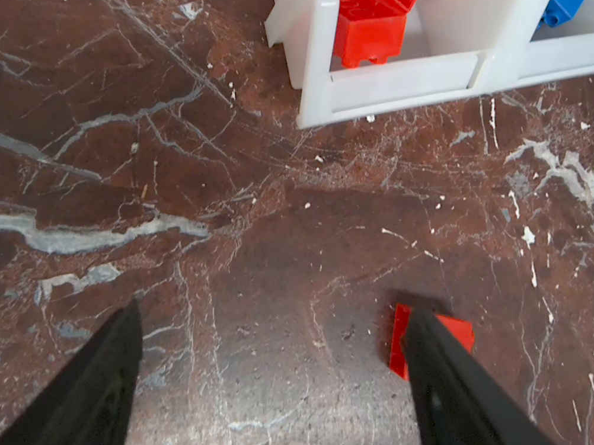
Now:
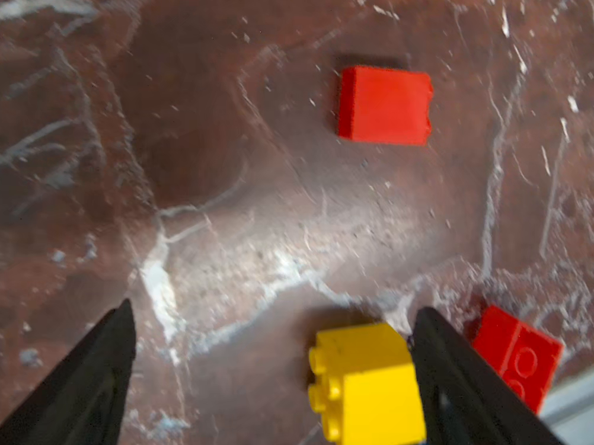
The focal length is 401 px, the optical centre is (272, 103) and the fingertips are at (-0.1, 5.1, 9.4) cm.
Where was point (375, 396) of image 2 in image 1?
out of view
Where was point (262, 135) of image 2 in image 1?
[325, 359]
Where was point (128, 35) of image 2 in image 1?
[230, 257]
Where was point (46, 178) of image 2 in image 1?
[145, 378]
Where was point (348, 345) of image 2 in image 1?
out of view
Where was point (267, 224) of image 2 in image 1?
out of view
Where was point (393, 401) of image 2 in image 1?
out of view
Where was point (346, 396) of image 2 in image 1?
out of view
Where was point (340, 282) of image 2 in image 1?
out of view
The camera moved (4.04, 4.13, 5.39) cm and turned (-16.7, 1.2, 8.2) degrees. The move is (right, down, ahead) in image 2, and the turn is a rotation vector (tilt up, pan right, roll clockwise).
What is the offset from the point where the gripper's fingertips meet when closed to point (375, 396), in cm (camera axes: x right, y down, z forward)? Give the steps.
Match in image 1: out of view, so can't triangulate
Estimated depth ≈ 16.5 cm
Right of the camera ≈ 4.3 cm
Down from the camera ≈ 11.3 cm
Offset = (right, down, depth) − fingertips = (4.3, 11.3, 16.5) − (-0.1, 5.1, 9.4) = (4.4, 6.2, 7.1) cm
Between the fingers? no
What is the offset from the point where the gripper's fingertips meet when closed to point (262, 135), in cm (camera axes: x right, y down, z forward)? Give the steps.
Match in image 1: (325, 359)
Lens distortion: small, but non-square pixels can throw off triangulation
Estimated depth ≈ 18.3 cm
Right of the camera = (x − centre x) × depth / focal length = (262 − 272) × 18.3 / 401 = -0.5 cm
Down from the camera = (y − centre y) × depth / focal length = (135 − 103) × 18.3 / 401 = 1.5 cm
Offset = (right, down, depth) − fingertips = (-0.5, 1.5, 18.3) − (-0.1, 5.1, 9.4) = (-0.4, -3.6, 8.9) cm
Between the fingers? no
